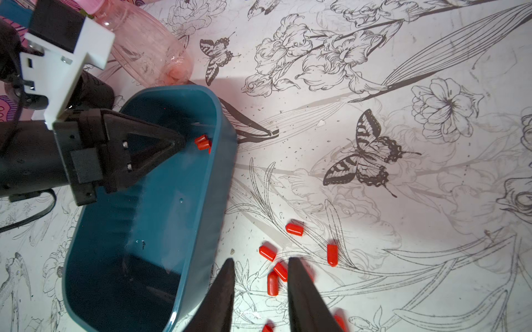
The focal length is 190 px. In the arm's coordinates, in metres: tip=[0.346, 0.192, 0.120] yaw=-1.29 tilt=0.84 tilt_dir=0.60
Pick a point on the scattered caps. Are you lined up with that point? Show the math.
Scattered caps: pixel (280, 271)
Where the gripper would land if lowered vertically: (296, 249)
Gap right in the picture ≈ -0.016 m
Gap up in the picture ≈ -0.018 m
Picture right, in the arm's axes = (cos(yaw), sin(yaw)) = (cos(-1.29), sin(-1.29)) = (0.277, -0.961)
Picture up, in the arm's axes = (-sin(yaw), cos(yaw)) = (0.961, 0.277)
Move = gap right × picture right + gap up × picture up = -0.016 × (0.277, -0.961) + (-0.018) × (0.961, 0.277) = (-0.022, 0.010) m
New position = tip + move = (0.346, 0.192) + (-0.022, 0.010) = (0.324, 0.202) m
Length of the move = √((-0.022)² + 0.010²) = 0.024 m
Lined up (within 0.02 m)? 0.024 ≥ 0.02, so no
